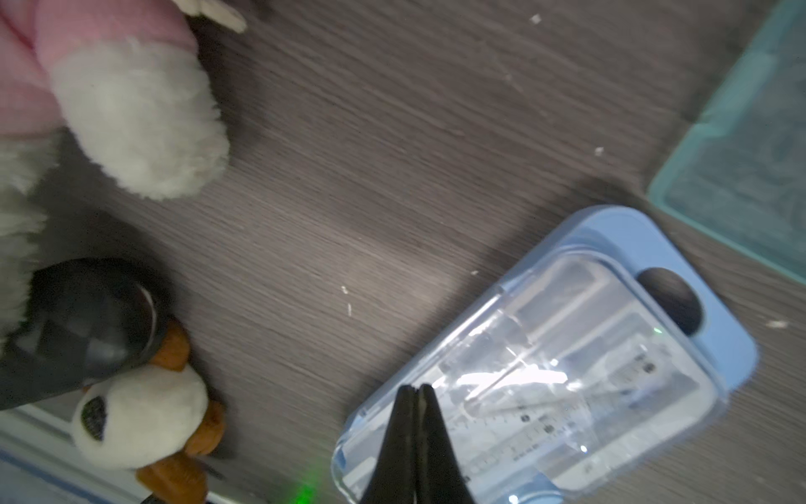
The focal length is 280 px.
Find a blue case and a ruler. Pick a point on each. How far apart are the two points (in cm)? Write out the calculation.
Blue case: pixel (566, 362), depth ≈ 12.3 cm
Ruler: pixel (537, 428), depth ≈ 13.4 cm
Difference across the image ≈ 3.5 cm
Depth difference = 13.4 - 12.3 = 1.1 cm
Straight-line distance = √(difference across the image² + depth difference²) = √(3.5² + 1.1²) = 3.7 cm
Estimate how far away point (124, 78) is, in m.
0.095
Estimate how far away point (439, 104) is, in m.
0.113
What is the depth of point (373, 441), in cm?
7.2
